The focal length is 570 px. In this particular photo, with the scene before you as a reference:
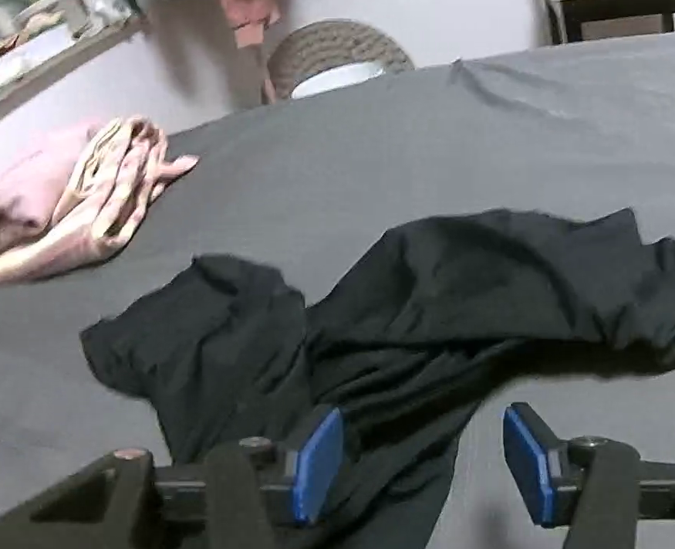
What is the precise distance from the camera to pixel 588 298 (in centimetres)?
19.4

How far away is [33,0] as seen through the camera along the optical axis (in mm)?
1079

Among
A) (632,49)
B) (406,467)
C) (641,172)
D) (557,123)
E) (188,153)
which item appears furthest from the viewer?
(188,153)

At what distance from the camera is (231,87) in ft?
5.276

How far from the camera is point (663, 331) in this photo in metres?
0.190

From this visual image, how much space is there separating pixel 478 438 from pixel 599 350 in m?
0.061

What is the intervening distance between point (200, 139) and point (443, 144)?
293 mm

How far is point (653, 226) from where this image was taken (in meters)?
0.261

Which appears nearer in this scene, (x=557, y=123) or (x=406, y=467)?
(x=406, y=467)

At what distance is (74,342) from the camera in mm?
354

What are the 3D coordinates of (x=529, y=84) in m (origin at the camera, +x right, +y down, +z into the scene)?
(0.157, -0.160, 0.444)

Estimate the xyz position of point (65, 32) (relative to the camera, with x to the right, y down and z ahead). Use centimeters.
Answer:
(-57.3, -48.8, 101.5)

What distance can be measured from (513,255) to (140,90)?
1.206m

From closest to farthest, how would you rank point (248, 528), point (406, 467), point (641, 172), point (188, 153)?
point (248, 528) → point (406, 467) → point (641, 172) → point (188, 153)

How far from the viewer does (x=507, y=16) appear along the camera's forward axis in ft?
4.505

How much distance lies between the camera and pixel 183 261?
0.389m

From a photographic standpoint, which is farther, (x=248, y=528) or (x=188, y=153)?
(x=188, y=153)

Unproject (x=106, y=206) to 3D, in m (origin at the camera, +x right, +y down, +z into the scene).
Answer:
(-0.183, -0.053, 0.426)

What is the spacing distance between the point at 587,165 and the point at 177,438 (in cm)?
27.6

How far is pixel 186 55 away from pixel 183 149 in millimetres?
962

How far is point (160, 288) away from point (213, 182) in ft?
0.458

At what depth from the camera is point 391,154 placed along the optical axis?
1.358 ft

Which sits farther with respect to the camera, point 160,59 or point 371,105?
point 160,59
